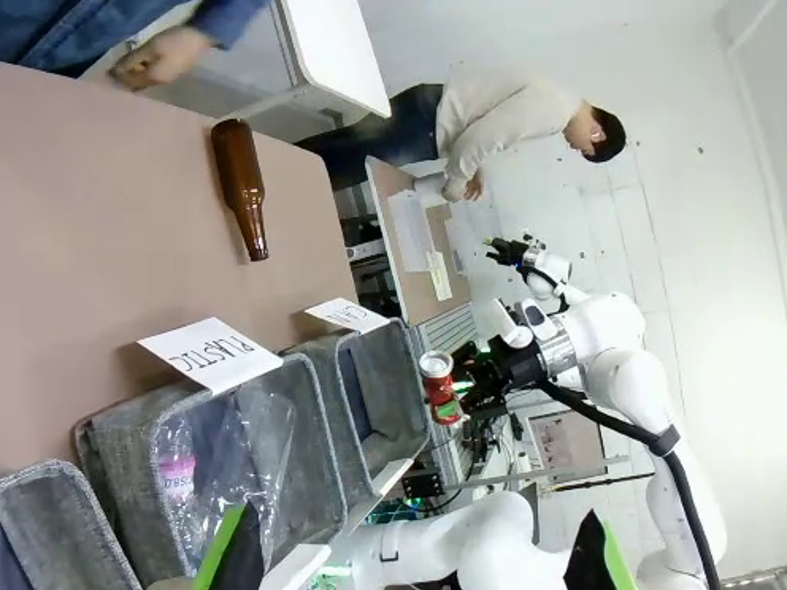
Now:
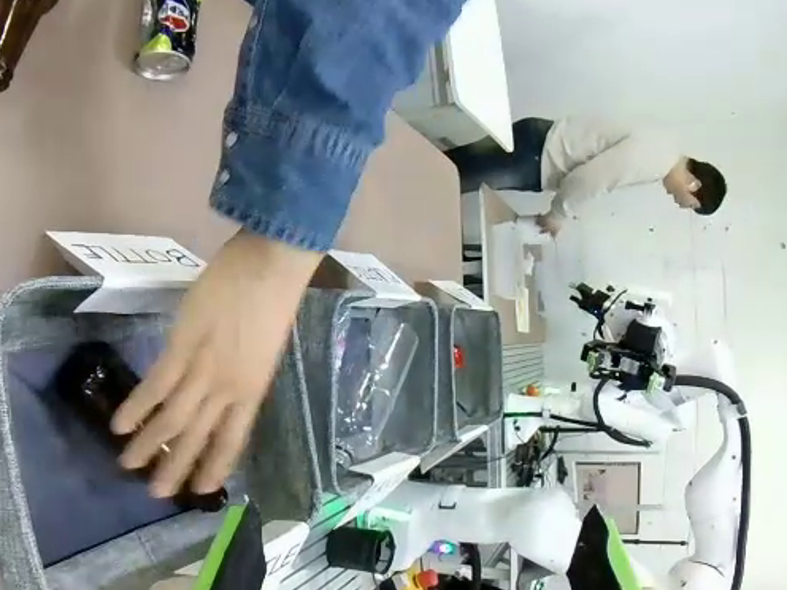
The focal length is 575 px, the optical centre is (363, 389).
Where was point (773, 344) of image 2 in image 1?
[709, 254]
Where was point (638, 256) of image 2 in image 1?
[550, 189]
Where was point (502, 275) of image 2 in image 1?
[408, 248]
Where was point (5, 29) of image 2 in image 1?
out of view
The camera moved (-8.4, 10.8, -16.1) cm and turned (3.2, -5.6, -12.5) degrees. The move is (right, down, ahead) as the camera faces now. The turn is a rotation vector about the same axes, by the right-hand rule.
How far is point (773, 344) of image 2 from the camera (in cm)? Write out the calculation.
In image 1: (709, 254)
Lens distortion: too large to triangulate
Depth by eye ≈ 245.0 cm
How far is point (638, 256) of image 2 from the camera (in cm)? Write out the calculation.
In image 1: (550, 189)
Lens distortion: too large to triangulate
Depth by eye ≈ 275.1 cm
